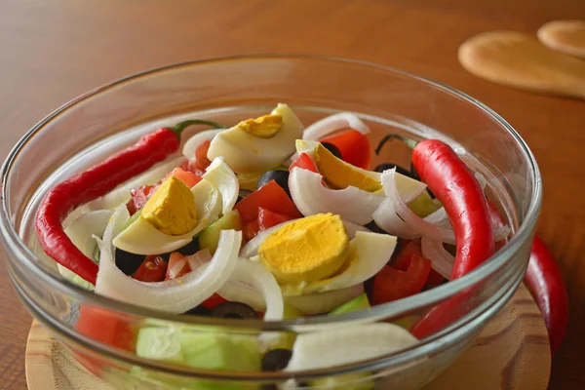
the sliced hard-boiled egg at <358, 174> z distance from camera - 47.0 centimetres
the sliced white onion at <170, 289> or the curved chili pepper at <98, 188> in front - the sliced white onion
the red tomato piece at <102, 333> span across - 2.3 centimetres
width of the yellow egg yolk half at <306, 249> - 2.4 centimetres
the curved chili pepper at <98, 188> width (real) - 1.4 centimetres
